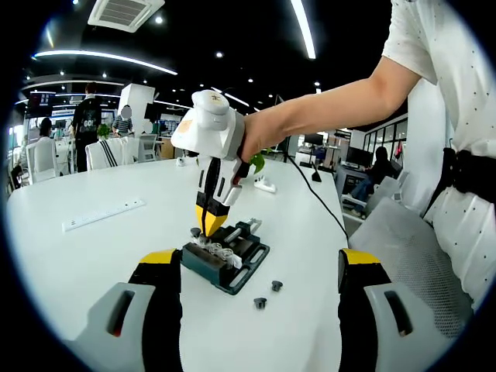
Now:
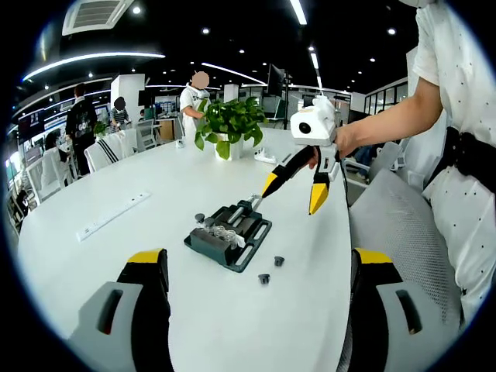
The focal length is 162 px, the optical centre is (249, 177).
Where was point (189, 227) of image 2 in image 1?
[183, 240]
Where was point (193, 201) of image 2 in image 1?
[187, 218]
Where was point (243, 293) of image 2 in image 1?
[237, 315]
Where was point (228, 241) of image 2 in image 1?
[224, 260]
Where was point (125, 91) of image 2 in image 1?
[134, 101]
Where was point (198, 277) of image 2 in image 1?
[187, 293]
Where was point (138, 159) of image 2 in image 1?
[137, 168]
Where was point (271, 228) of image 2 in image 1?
[269, 253]
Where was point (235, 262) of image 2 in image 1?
[229, 283]
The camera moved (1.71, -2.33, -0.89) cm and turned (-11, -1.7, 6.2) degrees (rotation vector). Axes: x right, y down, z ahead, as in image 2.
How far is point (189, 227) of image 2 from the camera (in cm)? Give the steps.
Match in image 1: (183, 240)
Lens distortion: too large to triangulate
Estimated depth ≈ 35.7 cm
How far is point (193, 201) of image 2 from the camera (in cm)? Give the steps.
Match in image 1: (187, 218)
Lens distortion: small
Corrected for the turn = (187, 218) rotated by (11, 1.7, -6.2) degrees = (197, 192)
Shift in y = 192 - 201 = -9 px, too small to triangulate
Estimated depth ≈ 46.7 cm
